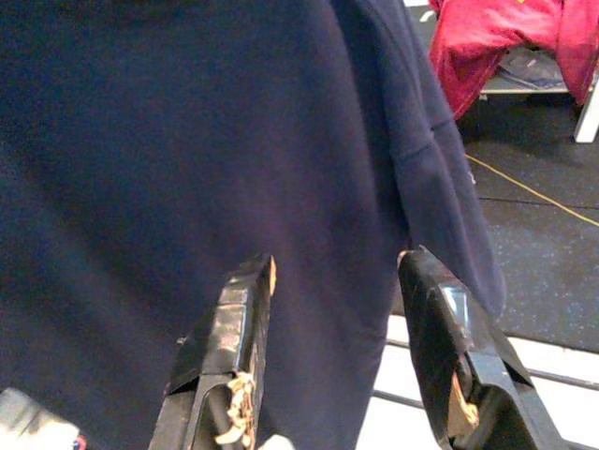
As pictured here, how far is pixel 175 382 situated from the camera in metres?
0.07

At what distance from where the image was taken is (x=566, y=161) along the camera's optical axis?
105.3 cm

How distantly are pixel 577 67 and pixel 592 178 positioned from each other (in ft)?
0.99

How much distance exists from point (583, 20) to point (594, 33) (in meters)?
0.04

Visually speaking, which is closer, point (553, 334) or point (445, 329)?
point (445, 329)

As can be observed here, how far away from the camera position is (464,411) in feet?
0.21

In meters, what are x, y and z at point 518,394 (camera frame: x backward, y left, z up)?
(-0.061, -0.035, -0.028)

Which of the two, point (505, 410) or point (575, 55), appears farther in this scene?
point (575, 55)

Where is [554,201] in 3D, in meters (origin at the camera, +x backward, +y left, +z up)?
(-0.970, -0.664, 0.054)

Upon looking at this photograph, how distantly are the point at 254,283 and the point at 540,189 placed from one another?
1.13 metres

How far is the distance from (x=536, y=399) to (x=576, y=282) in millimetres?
957

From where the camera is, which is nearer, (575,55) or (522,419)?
(522,419)

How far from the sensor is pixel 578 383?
689 mm

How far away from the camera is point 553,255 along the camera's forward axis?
0.87 meters

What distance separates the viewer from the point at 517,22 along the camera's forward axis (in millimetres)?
924

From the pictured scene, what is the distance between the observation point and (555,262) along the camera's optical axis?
0.86 meters

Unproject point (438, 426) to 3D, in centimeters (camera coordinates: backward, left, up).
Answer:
(-7.4, -2.8, -4.1)

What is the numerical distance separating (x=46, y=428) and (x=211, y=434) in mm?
1028

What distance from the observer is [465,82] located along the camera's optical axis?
39.23 inches

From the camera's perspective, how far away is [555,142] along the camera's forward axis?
1.11 meters
